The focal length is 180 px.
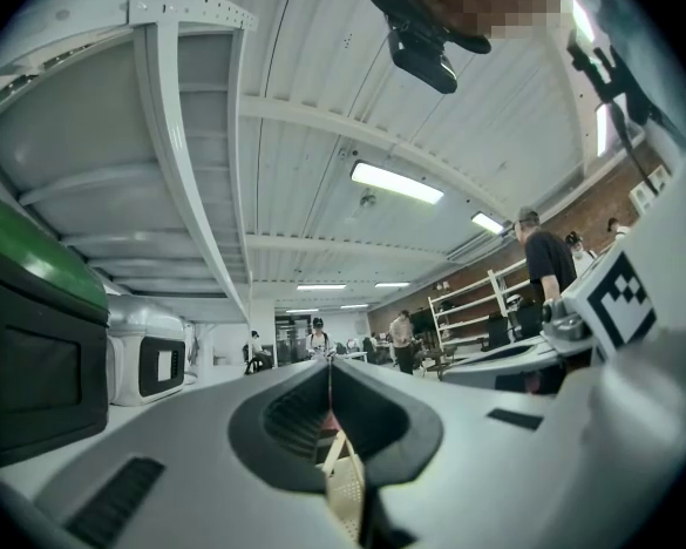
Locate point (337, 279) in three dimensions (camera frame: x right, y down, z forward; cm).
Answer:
(-16.1, 14.7, 486.0)

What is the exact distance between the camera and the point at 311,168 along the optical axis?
170.5 cm

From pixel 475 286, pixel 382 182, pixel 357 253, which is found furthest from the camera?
pixel 475 286

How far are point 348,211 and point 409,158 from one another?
113.5 cm

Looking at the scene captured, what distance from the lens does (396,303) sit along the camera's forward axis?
5469 mm

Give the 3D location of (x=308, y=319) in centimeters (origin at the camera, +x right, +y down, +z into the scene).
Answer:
(-103.5, 139.2, 524.4)

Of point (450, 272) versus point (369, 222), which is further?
point (450, 272)

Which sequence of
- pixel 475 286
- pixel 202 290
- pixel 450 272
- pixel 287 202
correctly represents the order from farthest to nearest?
1. pixel 450 272
2. pixel 475 286
3. pixel 287 202
4. pixel 202 290

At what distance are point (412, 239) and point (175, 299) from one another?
3732 millimetres

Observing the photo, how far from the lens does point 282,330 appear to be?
482.4 centimetres

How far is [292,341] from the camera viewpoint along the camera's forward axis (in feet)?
15.774

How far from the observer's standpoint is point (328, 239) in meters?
3.053

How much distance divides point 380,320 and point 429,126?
521.7 cm

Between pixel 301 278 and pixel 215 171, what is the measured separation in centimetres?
391.0

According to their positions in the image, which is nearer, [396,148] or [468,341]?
[396,148]

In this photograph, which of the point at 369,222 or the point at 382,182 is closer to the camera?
the point at 382,182

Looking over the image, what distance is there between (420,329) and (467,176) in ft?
14.543

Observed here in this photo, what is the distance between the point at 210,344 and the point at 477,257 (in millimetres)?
5817

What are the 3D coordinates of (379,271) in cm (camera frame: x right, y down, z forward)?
(98.5, -7.9, 473.4)

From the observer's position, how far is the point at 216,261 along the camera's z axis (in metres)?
0.427

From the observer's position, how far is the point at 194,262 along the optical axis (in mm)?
451

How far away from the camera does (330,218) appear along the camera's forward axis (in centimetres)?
253.3

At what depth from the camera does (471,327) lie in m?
3.979
